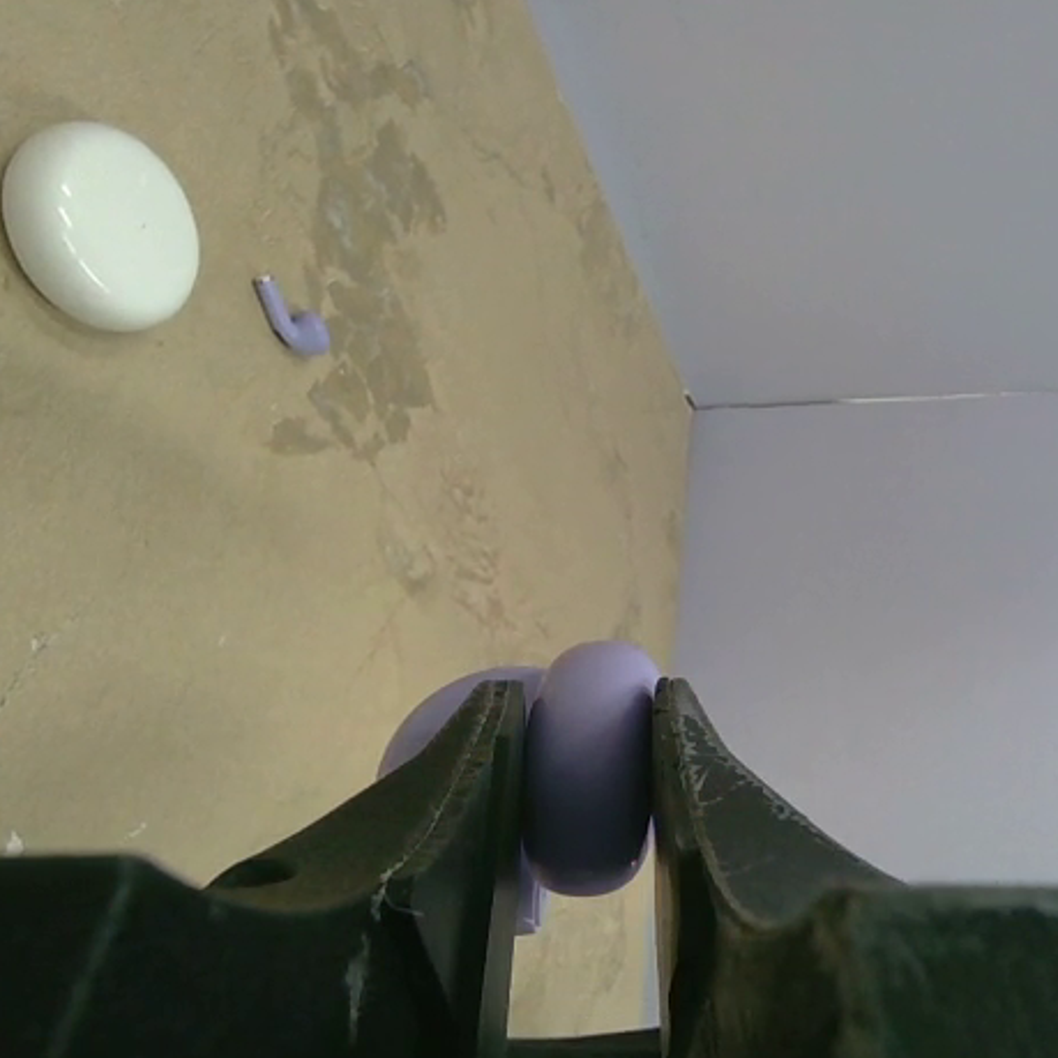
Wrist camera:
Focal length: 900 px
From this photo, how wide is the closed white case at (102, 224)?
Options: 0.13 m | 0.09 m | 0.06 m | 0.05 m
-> 0.05 m
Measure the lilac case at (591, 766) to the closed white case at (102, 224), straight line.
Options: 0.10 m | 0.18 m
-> 0.18 m
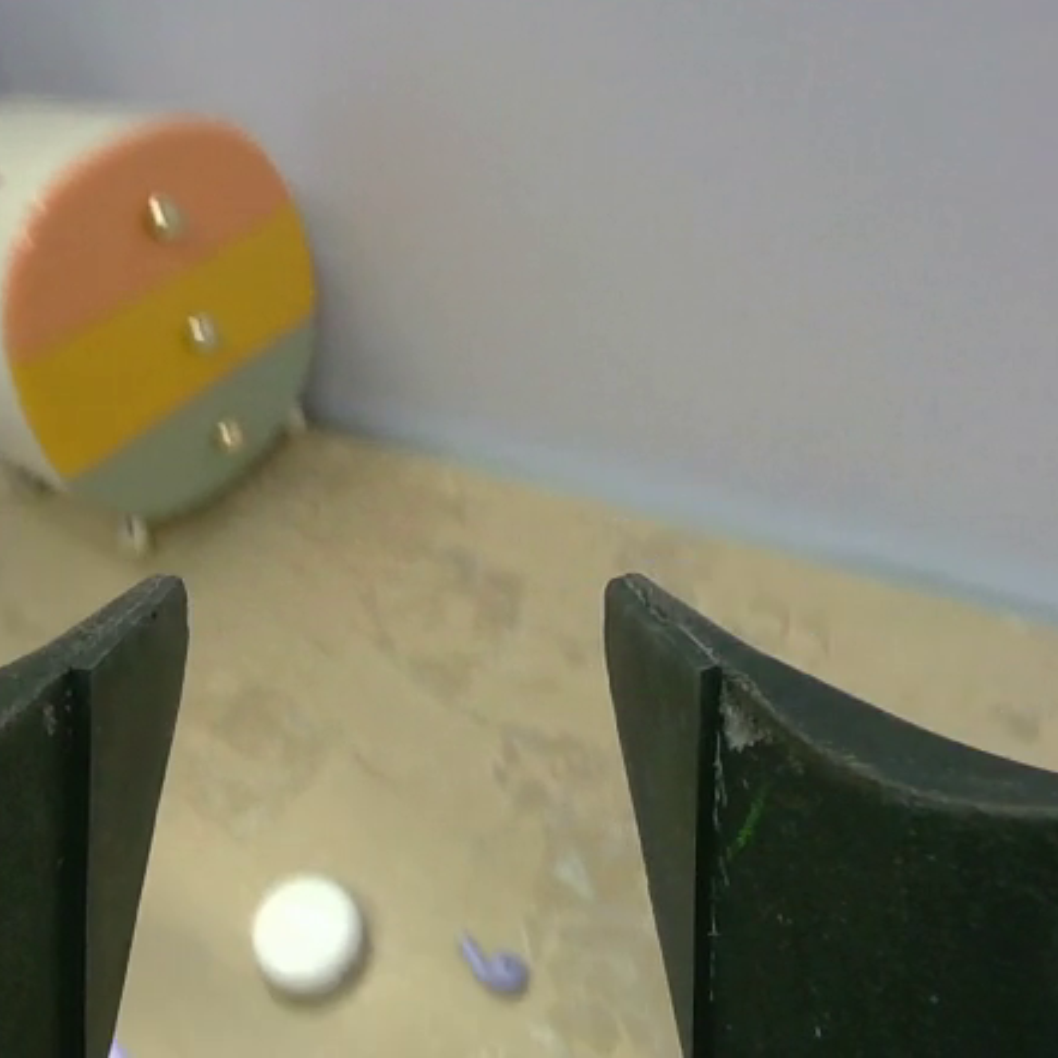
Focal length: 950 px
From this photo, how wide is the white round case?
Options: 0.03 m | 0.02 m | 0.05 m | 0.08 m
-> 0.05 m
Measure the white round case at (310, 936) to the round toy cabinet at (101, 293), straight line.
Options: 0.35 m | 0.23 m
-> 0.35 m
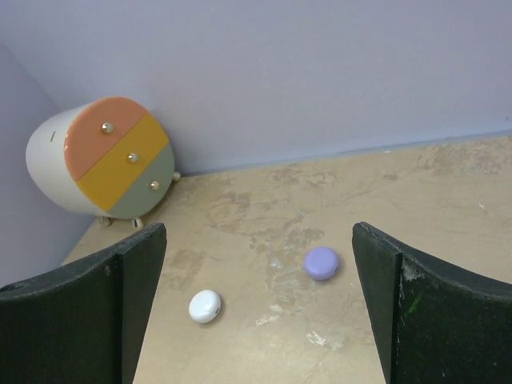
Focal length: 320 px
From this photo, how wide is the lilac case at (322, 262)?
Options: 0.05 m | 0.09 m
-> 0.05 m
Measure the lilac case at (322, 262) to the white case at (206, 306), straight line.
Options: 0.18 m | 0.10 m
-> 0.18 m
